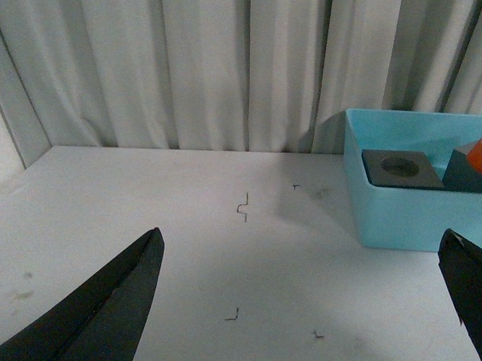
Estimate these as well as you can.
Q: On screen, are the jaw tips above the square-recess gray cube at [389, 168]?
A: No.
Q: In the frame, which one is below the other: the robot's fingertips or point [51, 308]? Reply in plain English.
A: In the frame, point [51, 308] is below the robot's fingertips.
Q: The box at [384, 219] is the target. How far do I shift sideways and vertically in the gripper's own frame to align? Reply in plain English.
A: You'd move 14.0 cm to the right and 20.1 cm down.
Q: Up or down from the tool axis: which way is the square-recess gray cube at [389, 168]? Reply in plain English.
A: The gripper should go down.
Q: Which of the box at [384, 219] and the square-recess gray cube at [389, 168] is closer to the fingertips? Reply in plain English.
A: The box — that one's closer.
